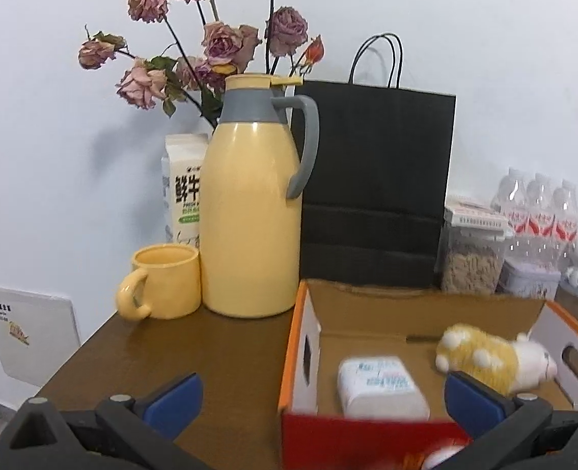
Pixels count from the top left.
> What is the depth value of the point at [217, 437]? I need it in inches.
That's 11.4in.
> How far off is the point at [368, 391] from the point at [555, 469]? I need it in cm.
About 25.7cm apart.
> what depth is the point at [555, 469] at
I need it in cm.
That's 4.7cm.
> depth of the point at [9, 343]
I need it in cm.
I'd estimate 94.1cm.
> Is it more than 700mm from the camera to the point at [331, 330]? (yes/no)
no
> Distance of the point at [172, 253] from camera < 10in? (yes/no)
no
